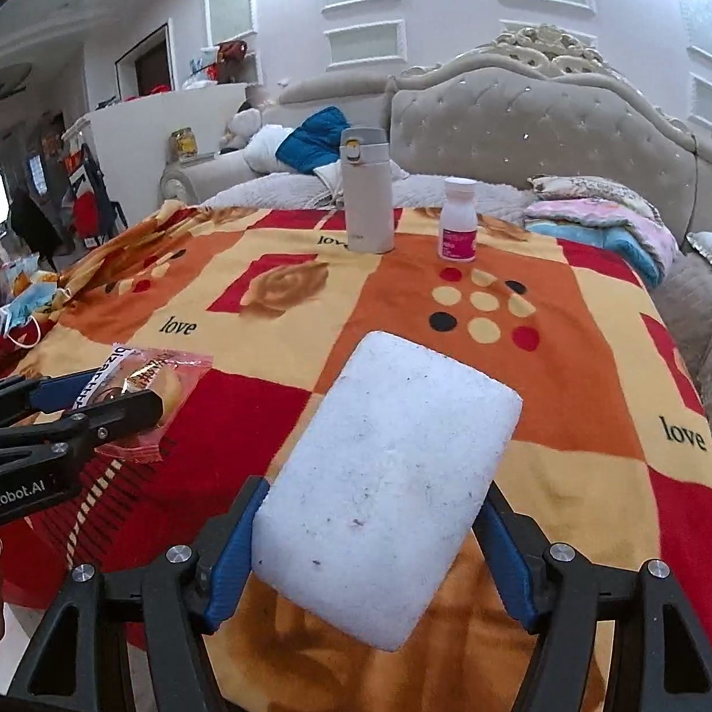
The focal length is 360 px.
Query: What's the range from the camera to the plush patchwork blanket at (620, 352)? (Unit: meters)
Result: 0.274
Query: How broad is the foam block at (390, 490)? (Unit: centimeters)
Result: 5.4
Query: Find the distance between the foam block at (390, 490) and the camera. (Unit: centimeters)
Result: 8.8
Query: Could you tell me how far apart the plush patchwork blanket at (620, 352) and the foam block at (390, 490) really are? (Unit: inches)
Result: 12.2
